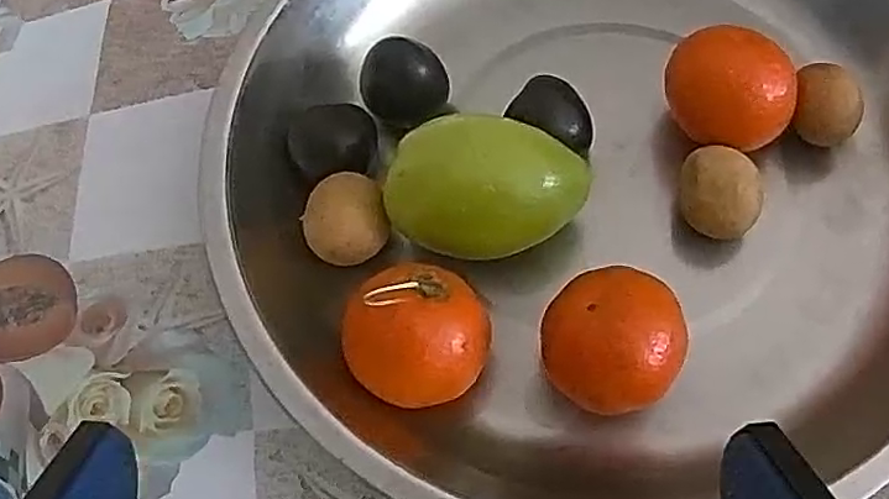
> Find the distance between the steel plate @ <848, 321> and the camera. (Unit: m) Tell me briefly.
The camera sees the steel plate @ <848, 321> at a depth of 0.192 m.
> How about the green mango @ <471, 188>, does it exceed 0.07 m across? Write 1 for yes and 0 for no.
0
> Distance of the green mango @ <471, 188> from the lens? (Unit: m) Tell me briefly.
The green mango @ <471, 188> lies at roughly 0.193 m from the camera.
